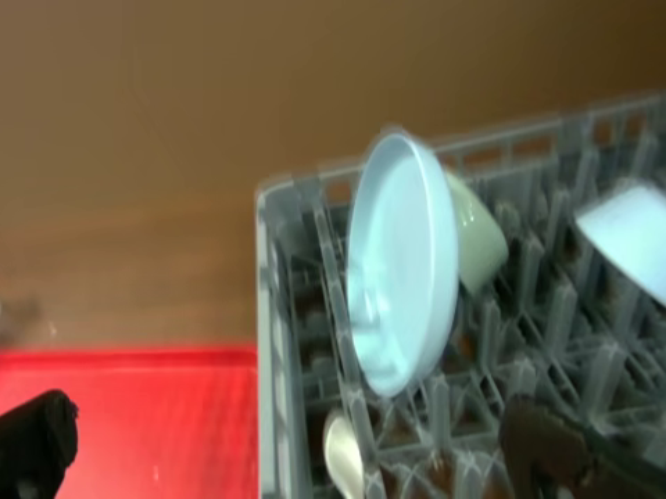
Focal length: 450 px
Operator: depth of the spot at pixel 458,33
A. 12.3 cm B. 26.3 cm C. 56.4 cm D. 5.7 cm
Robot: C. 56.4 cm
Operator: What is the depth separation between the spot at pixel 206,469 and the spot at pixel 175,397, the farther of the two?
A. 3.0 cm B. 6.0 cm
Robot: B. 6.0 cm
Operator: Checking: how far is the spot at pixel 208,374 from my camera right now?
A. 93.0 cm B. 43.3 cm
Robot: B. 43.3 cm
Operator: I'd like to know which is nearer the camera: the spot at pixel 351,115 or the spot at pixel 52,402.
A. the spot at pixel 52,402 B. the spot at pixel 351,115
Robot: A. the spot at pixel 52,402
